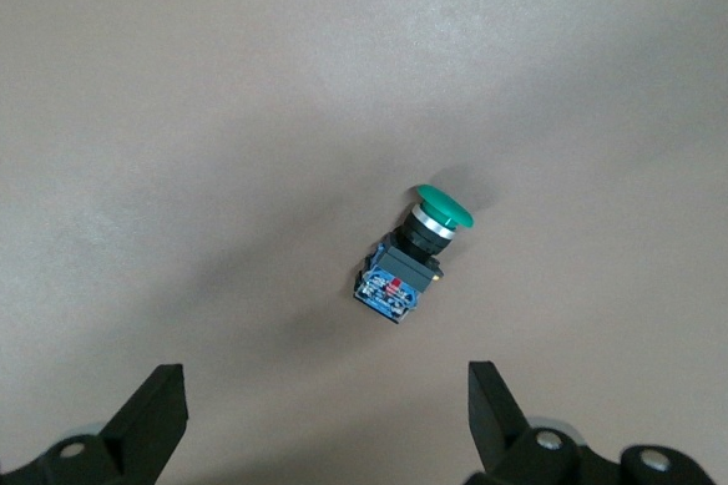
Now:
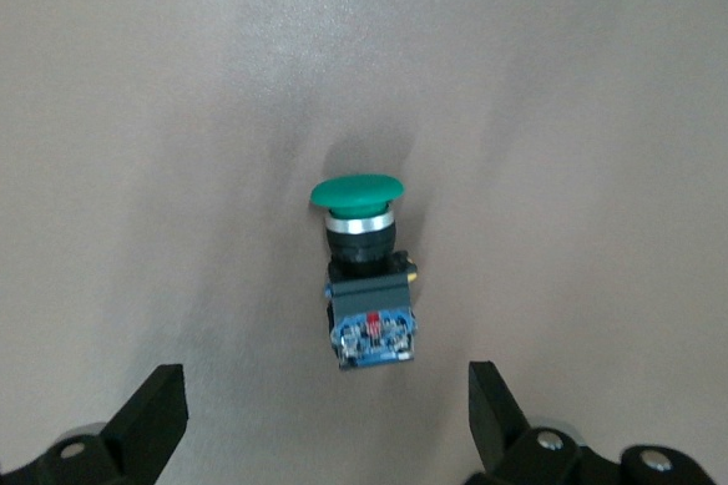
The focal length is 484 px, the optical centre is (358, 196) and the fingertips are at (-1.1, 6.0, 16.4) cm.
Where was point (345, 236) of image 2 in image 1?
[420, 224]
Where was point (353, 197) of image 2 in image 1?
[444, 207]
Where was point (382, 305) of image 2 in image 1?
[406, 279]
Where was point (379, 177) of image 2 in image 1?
[461, 208]
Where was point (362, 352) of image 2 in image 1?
[373, 296]
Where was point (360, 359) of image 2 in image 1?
[369, 300]
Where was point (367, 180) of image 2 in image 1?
[454, 204]
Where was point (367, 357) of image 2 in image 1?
[373, 301]
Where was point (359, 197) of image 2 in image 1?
[446, 209]
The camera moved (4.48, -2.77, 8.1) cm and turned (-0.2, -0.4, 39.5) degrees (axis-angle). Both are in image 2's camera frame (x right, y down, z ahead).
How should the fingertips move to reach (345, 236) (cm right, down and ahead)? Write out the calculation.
Match in image 1: (420, 224)
Lens distortion: small
With the camera's turn undone = (420, 224) rotated by (0.2, 0.4, -39.5) degrees = (426, 175)
Disparity in x = 426 - 345 = 81 px
Pixels from centre = 426 - 358 = 68 px
Depth = (focal length × move right - pixels from centre × move ahead) / disparity = (484 × 4.48 - 68 × 8.1) / 81 = (2168.32 - 550.8) / 81 = 1617.52 / 81 = 20.0 cm
Right of the camera = (x - centre x) × depth / focal length = (345 - 358) × 20.0 / 484 = -0.5 cm
Down from the camera = (y - centre y) × depth / focal length = (236 - 196) × 20.0 / 484 = 1.7 cm
Offset = (right, down, depth) - fingertips = (-0.5, 1.7, 20.0) - (-1.1, 6.0, 16.4) = (0.6, -4.3, 3.6) cm
Is that point where the fingertips would close? no
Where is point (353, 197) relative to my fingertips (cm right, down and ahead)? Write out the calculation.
Match in image 1: (444, 207)
Lens distortion: small
With the camera's turn undone = (444, 207) rotated by (0.2, 0.4, -39.5) degrees = (434, 147)
Disparity in x = 434 - 353 = 81 px
Pixels from centre = 434 - 358 = 76 px
Depth = (focal length × move right - pixels from centre × move ahead) / disparity = (484 × 4.48 - 76 × 8.1) / 81 = (2168.32 - 615.6) / 81 = 1552.72 / 81 = 19.2 cm
Right of the camera = (x - centre x) × depth / focal length = (353 - 358) × 19.2 / 484 = -0.2 cm
Down from the camera = (y - centre y) × depth / focal length = (197 - 196) × 19.2 / 484 = 0.0 cm
Offset = (right, down, depth) - fingertips = (-0.2, 0.0, 19.2) - (-1.1, 6.0, 16.4) = (0.9, -6.0, 2.8) cm
Is that point where the fingertips would close? no
